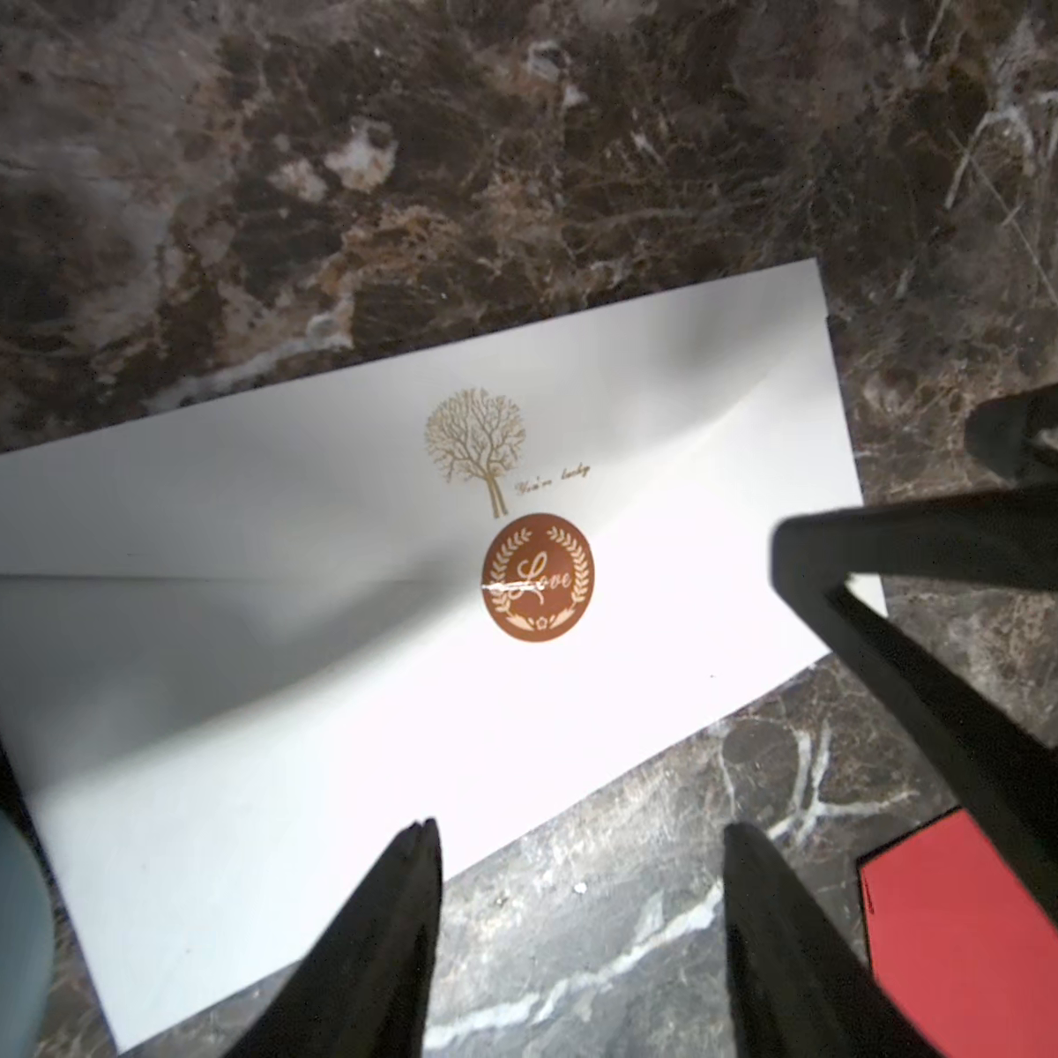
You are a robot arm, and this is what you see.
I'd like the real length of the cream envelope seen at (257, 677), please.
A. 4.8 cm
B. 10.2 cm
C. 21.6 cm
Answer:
C. 21.6 cm
